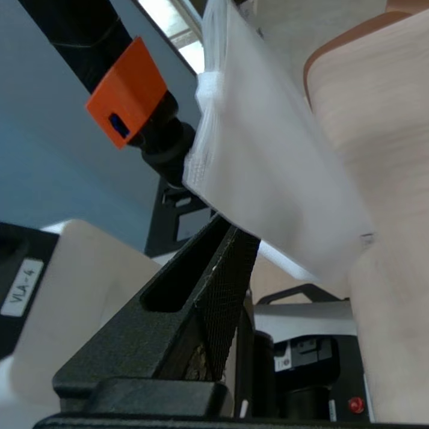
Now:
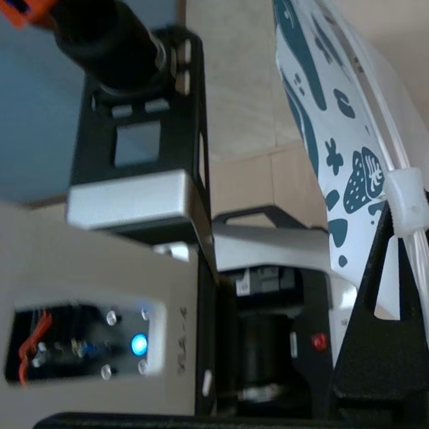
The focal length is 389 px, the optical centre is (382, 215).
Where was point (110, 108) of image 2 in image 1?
[175, 201]
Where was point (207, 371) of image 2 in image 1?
[245, 400]
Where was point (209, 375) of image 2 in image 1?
[246, 404]
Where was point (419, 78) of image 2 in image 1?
[376, 123]
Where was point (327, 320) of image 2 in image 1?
[362, 383]
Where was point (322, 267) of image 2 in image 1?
[354, 333]
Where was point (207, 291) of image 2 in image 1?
[245, 334]
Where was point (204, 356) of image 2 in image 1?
[241, 387]
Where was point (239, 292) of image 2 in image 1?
[279, 367]
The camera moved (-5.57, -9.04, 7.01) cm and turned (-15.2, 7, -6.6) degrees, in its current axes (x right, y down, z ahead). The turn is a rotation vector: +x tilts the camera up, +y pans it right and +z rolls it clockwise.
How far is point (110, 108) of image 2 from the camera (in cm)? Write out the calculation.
Same point in image 1: (175, 201)
Lens distortion: small
Without the rotation = (175, 201) rotated by (15.2, -7, 6.6) degrees = (105, 58)
Shift in y = 58 - 108 = -50 px
Pixels from centre = 58 - 215 = -157 px
Depth = (focal length * move down - pixels from centre * move ahead) / shift = (389 * (-9.04) - (-157) * 7.01) / (-50) = (-3516.56 - (-1100.57)) / (-50) = -2415.99 / (-50) = 48.3 cm
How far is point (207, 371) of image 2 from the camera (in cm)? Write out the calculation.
Same point in image 1: (245, 400)
Lens distortion: small
Without the rotation = (245, 400) rotated by (15.2, -7, 6.6) degrees = (188, 273)
Shift in y = 273 - 371 = -98 px
Pixels from centre = 273 - 215 = 58 px
Depth = (focal length * move down - pixels from centre * move ahead) / shift = (389 * (-9.04) - 58 * 7.01) / (-98) = (-3516.56 - 406.58) / (-98) = -3923.14 / (-98) = 40.0 cm
